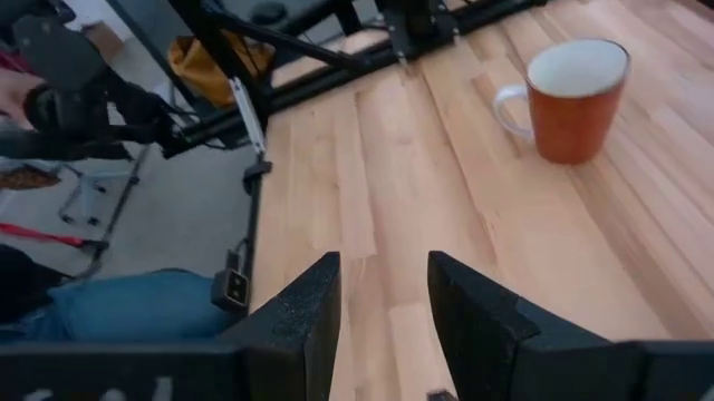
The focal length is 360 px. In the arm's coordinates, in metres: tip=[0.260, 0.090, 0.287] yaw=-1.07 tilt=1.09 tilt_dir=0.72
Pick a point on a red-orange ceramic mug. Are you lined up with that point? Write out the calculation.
Red-orange ceramic mug: at (571, 90)
Where the gripper would land if lowered straight down: below the image
Error right in the image: about 0.149 m
Error up in the image: about 0.265 m
Image right, in the arm's axes = (cos(yaw), sin(yaw)) = (cos(-1.07), sin(-1.07)) = (0.480, -0.877)
Image up, in the arm's axes = (-sin(yaw), cos(yaw)) = (0.877, 0.480)
Move = error right * image right + error up * image up = 0.149 * (0.480, -0.877) + 0.265 * (0.877, 0.480) = (0.304, -0.003) m
Goal = tip + move = (0.260, 0.090) + (0.304, -0.003) = (0.564, 0.087) m
Length of the move = sqrt(0.304^2 + (-0.003)^2) = 0.304 m
Lined up (within 0.02 m)? 0.304 >= 0.02, so no
